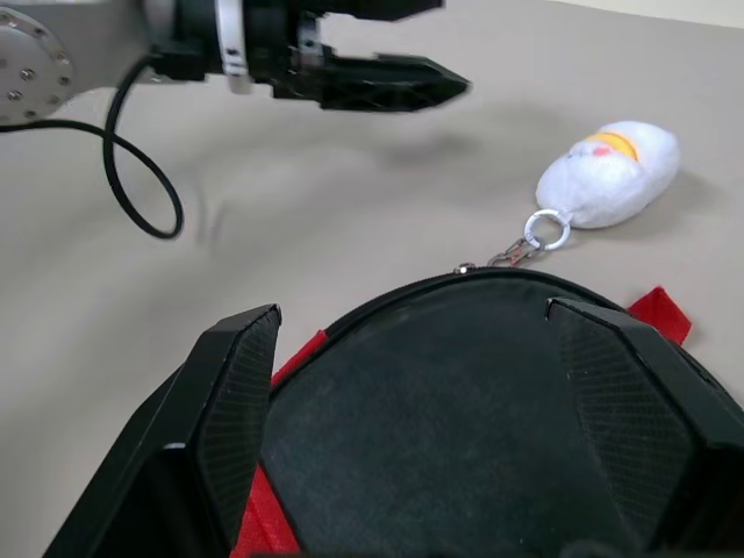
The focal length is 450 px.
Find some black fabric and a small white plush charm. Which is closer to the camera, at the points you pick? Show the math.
Black fabric: pixel (427, 436), depth ≈ 17.1 cm
Small white plush charm: pixel (616, 171), depth ≈ 22.5 cm
Compare the depths: 17.1 < 22.5
Closer: black fabric
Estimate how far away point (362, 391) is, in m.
0.187
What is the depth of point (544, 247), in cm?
23.5
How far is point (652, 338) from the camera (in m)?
0.076
